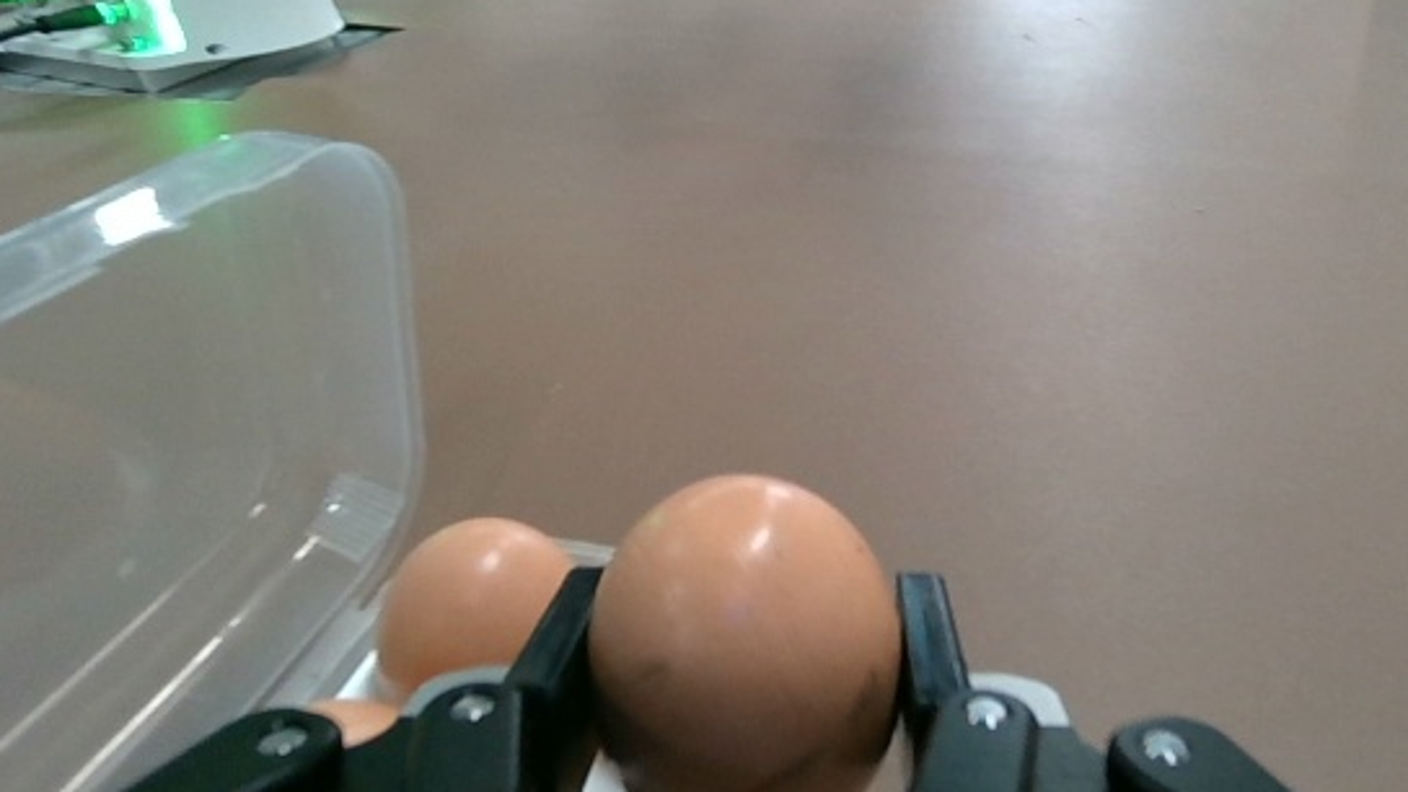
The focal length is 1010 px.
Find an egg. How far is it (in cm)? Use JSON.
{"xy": [744, 614], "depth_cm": 12.4}
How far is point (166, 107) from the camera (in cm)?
60.6
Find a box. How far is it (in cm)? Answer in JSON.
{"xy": [208, 425], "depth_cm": 22.0}
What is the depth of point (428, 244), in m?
0.443
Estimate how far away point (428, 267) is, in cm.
42.3
